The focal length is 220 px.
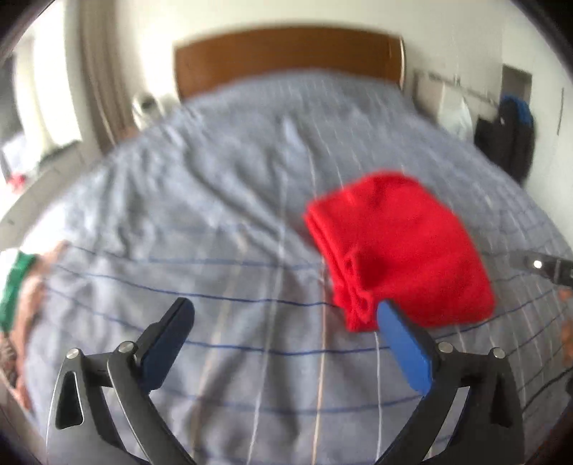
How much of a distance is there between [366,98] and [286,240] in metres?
1.178

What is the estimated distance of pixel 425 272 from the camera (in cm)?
17.5

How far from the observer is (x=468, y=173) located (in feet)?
1.314

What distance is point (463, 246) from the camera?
0.187 metres

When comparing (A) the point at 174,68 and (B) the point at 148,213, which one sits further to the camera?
(A) the point at 174,68

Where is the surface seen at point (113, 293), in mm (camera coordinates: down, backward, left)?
(72, -212, 215)

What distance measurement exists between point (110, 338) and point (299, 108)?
1028mm

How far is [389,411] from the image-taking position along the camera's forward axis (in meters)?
0.120

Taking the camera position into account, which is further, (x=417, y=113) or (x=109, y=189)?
(x=417, y=113)

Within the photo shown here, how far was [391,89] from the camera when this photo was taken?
3.572 feet

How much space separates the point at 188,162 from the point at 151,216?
0.671 feet

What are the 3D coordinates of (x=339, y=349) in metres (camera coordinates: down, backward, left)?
(0.097, -0.168, -0.048)

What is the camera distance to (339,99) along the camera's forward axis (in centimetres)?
95.5

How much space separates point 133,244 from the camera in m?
0.285

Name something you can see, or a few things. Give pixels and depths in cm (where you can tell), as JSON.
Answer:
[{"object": "blue-grey striped bedspread", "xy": [215, 222], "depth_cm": 30.1}, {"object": "folded red garment", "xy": [398, 250], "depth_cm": 21.1}, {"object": "wooden headboard", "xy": [287, 54], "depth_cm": 113.0}, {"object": "dark bag", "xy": [509, 140]}]

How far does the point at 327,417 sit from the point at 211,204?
0.318 m

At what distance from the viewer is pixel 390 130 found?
621 mm
